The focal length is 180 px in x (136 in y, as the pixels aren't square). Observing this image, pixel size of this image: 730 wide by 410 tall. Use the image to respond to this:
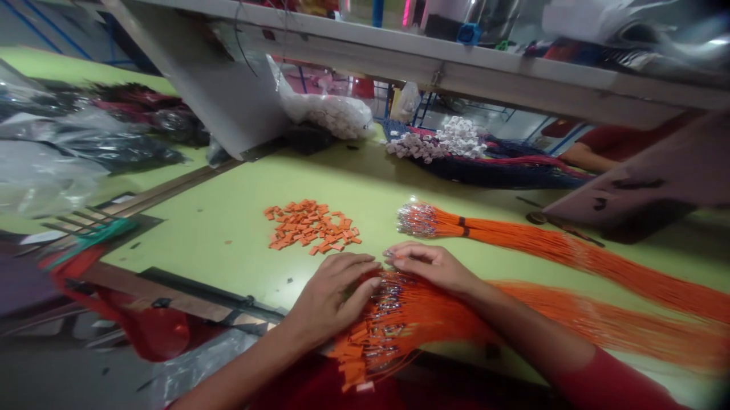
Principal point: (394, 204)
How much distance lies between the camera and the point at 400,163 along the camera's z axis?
2.011ft

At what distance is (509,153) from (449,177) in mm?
399

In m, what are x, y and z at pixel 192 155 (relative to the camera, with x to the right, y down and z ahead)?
(-0.560, -0.182, 0.503)

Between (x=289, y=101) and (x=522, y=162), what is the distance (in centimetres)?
82.1

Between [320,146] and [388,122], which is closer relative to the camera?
[320,146]

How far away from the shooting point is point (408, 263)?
0.25m

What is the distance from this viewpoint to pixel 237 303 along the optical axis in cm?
26.6

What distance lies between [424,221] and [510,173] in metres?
0.46

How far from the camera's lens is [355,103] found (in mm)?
604

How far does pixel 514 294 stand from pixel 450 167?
0.46 metres

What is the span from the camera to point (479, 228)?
40.8 centimetres

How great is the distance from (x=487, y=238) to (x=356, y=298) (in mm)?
309

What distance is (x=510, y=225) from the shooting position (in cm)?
42.8

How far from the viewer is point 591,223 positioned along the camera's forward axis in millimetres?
521

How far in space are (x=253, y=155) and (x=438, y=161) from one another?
22.26 inches

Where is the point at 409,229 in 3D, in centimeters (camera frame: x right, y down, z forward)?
(3.1, 6.8, 38.7)

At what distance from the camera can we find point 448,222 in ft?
1.33

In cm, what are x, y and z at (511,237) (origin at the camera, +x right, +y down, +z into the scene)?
(25.8, 9.4, 40.3)

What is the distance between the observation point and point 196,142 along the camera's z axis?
1.777 feet
